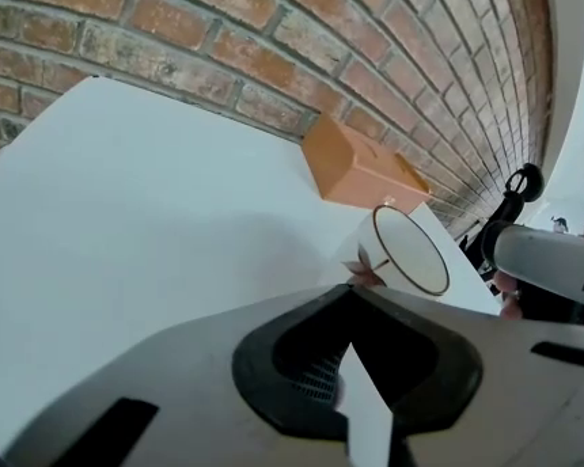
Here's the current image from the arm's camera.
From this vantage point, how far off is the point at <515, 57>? 19.5cm
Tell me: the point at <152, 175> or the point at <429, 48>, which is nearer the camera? the point at <152, 175>
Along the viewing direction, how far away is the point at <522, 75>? 23.5cm
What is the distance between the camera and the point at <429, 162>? 48.2cm
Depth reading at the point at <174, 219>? 16.8cm
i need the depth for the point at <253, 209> 21.7cm
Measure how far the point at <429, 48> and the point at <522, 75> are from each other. 43.7cm
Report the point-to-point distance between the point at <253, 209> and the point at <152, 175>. 10.2cm
